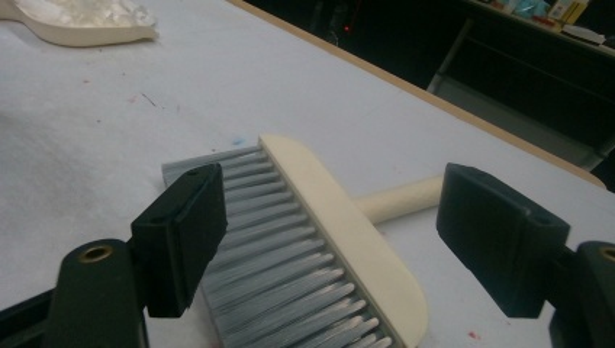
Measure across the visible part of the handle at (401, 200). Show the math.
True span ≈ 1.8 cm
Endpoints: (398, 188), (405, 213)
Span in the image = √((405 − 398)² + (213 − 188)²) = 26 px
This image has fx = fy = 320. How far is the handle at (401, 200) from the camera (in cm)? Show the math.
Depth = focal length × true span ÷ span in the image = 320 × 1.8 ÷ 26 = 22.2 cm
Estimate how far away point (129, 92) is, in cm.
26.3
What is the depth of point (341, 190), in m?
0.204
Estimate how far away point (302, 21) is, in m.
1.632
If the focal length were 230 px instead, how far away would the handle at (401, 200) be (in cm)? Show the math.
Depth = focal length × true span ÷ span in the image = 230 × 1.8 ÷ 26 = 15.9 cm
